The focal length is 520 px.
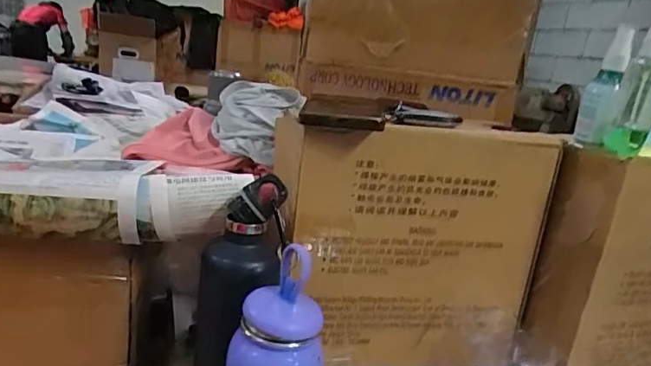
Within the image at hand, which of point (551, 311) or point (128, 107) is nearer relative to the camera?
point (551, 311)

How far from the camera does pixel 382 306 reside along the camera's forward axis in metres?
0.567

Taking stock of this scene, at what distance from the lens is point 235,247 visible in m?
0.437

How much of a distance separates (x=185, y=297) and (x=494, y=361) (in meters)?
0.397

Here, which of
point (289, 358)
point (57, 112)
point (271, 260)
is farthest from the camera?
point (57, 112)

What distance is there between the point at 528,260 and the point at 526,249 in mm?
13

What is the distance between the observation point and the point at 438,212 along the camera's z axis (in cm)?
55.2

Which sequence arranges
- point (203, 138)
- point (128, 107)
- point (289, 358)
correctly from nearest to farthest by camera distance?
point (289, 358) < point (203, 138) < point (128, 107)

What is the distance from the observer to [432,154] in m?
0.526

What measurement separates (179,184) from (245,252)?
0.086 metres

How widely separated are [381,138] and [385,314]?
0.644 ft

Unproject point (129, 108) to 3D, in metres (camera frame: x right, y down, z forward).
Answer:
(-0.456, -0.173, 1.198)

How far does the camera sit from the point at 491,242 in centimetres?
57.9

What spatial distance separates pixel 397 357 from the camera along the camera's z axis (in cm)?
58.6

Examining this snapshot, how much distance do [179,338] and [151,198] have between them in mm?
227

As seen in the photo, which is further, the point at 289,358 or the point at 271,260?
the point at 271,260

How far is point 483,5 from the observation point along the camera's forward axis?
2.413 ft

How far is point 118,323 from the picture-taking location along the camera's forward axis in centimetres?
53.1

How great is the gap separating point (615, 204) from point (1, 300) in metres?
0.606

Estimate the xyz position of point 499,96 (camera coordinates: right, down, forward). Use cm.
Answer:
(24.6, -12.2, 75.9)

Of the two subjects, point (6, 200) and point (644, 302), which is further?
point (644, 302)

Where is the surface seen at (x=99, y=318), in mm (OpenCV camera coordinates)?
(-234, 141, 524)

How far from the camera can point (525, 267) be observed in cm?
59.3
